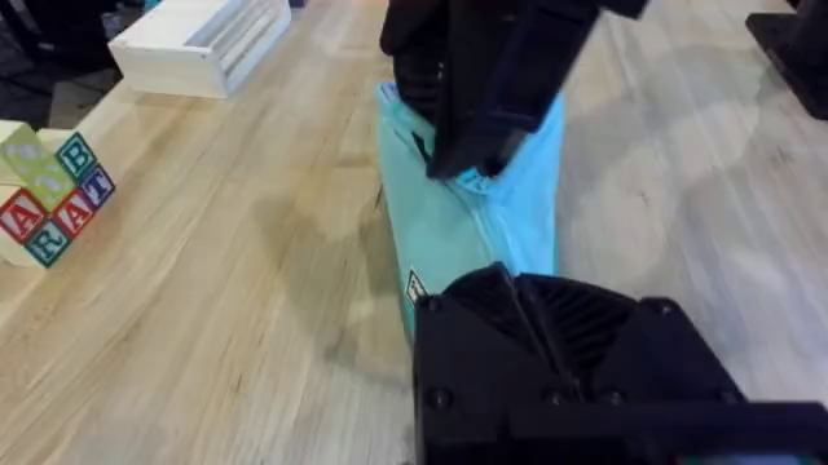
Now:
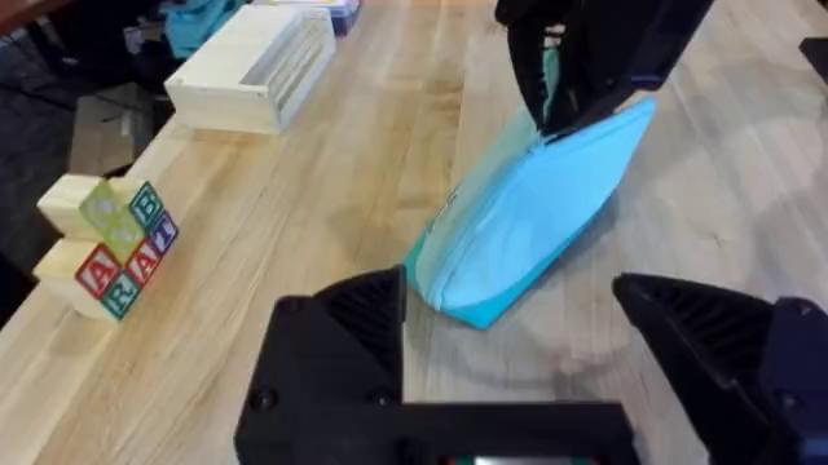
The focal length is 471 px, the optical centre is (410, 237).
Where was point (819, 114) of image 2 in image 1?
[754, 83]
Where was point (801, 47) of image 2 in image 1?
[747, 21]
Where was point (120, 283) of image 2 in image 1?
[47, 231]
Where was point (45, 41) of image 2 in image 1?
[22, 27]
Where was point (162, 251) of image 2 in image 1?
[96, 204]
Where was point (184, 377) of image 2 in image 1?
[106, 321]
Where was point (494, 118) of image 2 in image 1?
hidden
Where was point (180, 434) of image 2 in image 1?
[97, 373]
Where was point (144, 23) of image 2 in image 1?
[122, 9]
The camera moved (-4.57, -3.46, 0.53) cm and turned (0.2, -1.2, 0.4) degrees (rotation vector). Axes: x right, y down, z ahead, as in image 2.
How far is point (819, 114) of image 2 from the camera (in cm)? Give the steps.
In image 1: (754, 83)
Lens distortion: small
Corrected for the turn = (754, 83) rotated by (-0.2, 1.2, -0.4) degrees = (768, 80)
Shift in x = 768 - 819 = -51 px
Pixels from centre = 768 - 410 = 358 px
Depth = (focal length * move right - pixels from centre * move ahead) / shift = (471 * (-4.57) - 358 * 0.53) / (-51) = (-2152.47 - 189.74) / (-51) = -2342.21 / (-51) = 45.9 cm
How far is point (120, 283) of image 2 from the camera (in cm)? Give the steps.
In image 1: (47, 231)
Lens distortion: small
Corrected for the turn = (47, 231) rotated by (-0.2, 1.2, -0.4) degrees = (62, 235)
Shift in x = 62 - 120 = -58 px
Pixels from centre = 62 - 410 = -348 px
Depth = (focal length * move right - pixels from centre * move ahead) / shift = (471 * (-4.57) - (-348) * 0.53) / (-58) = (-2152.47 - (-184.44)) / (-58) = -1968.03 / (-58) = 33.9 cm
